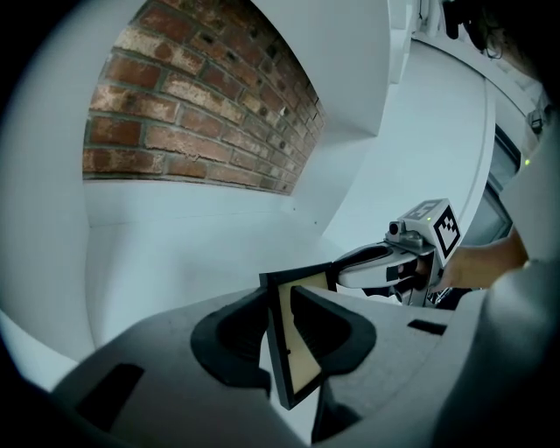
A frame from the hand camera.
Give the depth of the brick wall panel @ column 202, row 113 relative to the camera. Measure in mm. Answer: 235
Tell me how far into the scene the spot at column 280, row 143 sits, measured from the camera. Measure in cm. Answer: 51.4
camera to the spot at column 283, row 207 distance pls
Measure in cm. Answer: 64.6
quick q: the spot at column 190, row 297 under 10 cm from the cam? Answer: No.
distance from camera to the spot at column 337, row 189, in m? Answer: 0.560
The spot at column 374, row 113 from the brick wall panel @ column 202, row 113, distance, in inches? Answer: 20.4
